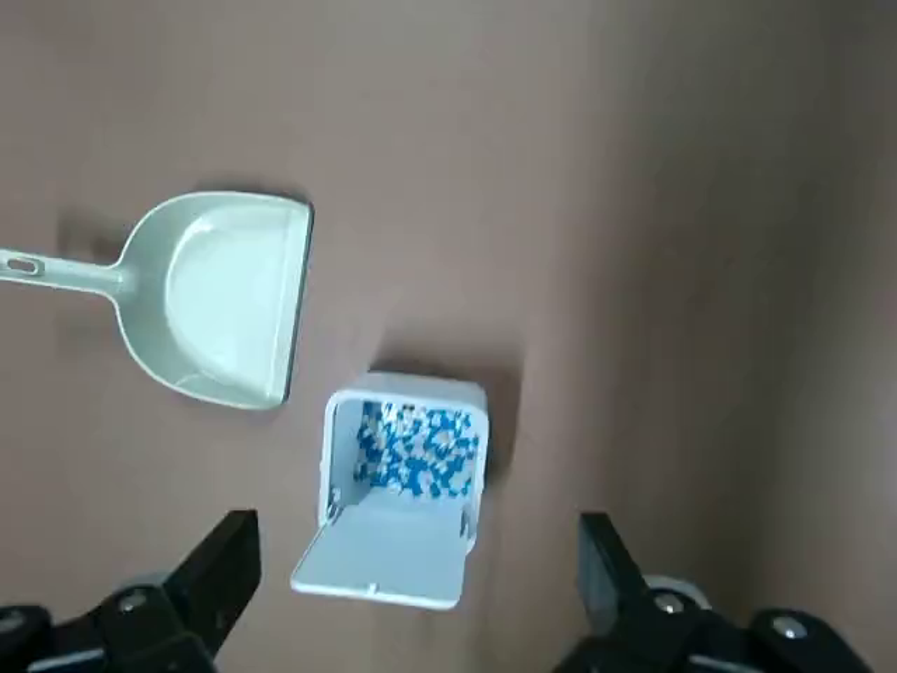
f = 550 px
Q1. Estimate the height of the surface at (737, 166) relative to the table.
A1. 0.0 centimetres

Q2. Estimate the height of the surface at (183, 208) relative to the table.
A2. 2.0 centimetres

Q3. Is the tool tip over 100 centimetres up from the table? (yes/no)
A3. No

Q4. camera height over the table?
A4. 59.4 centimetres

